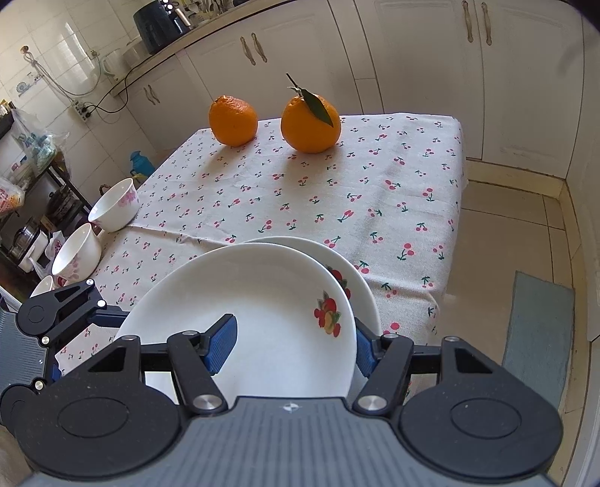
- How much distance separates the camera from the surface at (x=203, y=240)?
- I'd estimate 318 millimetres.
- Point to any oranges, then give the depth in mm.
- (x=310, y=126), 315 millimetres
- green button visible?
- no
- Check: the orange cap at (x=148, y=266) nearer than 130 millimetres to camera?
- I can't tell, because I don't see any orange cap.
